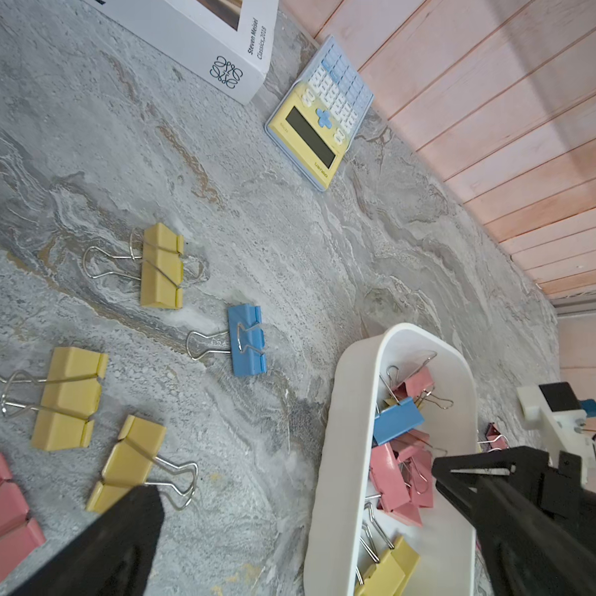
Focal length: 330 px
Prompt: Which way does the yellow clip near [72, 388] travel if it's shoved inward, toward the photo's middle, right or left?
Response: right

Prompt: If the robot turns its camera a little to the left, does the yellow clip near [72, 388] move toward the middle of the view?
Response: yes

